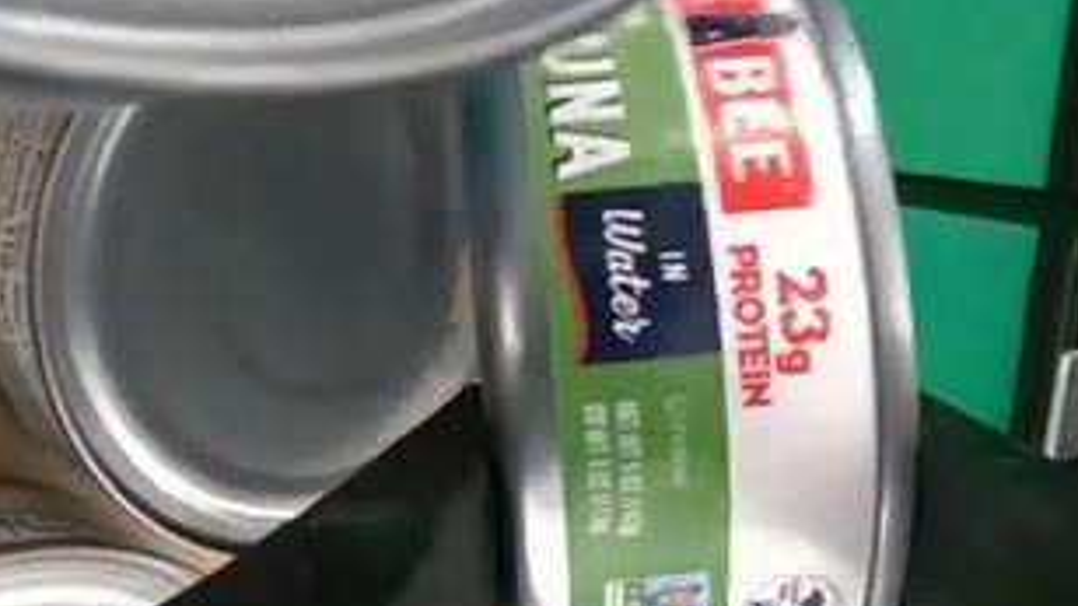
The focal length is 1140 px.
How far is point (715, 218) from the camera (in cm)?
8.8
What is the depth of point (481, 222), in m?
0.091
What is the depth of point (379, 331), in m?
0.157
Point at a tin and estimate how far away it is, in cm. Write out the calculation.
Position in the image: (691, 243)
Edges: (484, 344), (905, 299)
Size in pixels = sqrt((905 - 484)**2 + (344 - 299)**2) = 423 px
Actual size ~ 3.3 cm
Distance = focal length * actual size / size in pixels = 1140 * 3.3 / 423 = 8.9 cm
